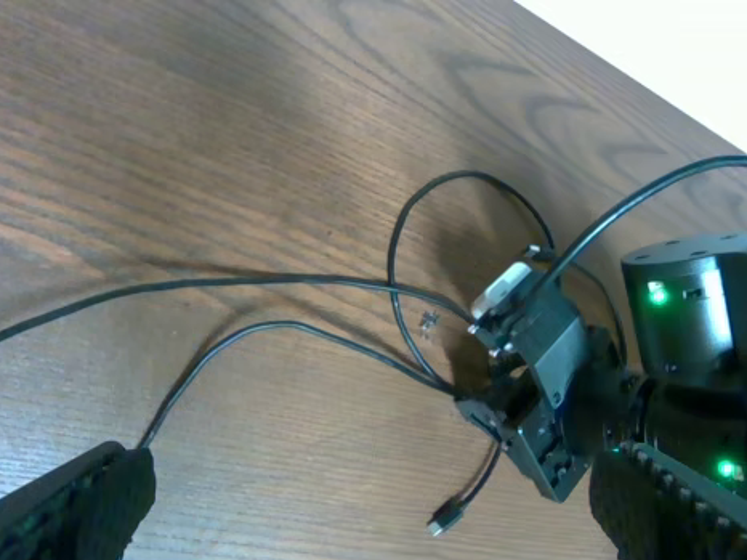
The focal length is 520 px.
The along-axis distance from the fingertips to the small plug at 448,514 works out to 20.3 centimeters.
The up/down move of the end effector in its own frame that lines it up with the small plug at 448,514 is 24.9 centimeters down.
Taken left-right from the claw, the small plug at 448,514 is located 5.4 centimeters right.
